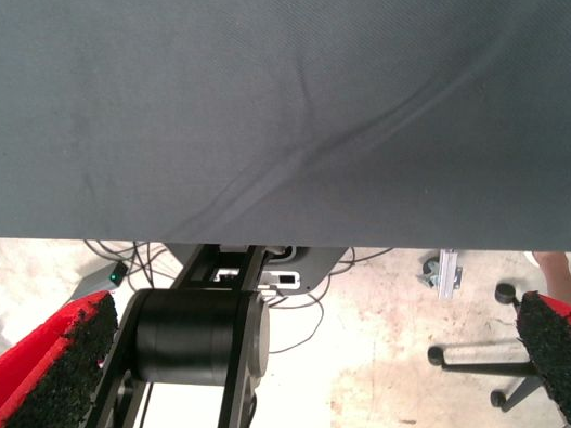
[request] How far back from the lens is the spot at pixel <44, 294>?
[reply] 171.3 cm
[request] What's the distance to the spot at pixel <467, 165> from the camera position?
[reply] 20.1 cm
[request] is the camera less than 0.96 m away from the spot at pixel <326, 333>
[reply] No
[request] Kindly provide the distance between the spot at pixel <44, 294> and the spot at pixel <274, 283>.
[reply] 117.8 cm
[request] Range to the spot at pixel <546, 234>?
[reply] 22.0 cm
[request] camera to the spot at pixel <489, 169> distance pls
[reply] 20.1 cm
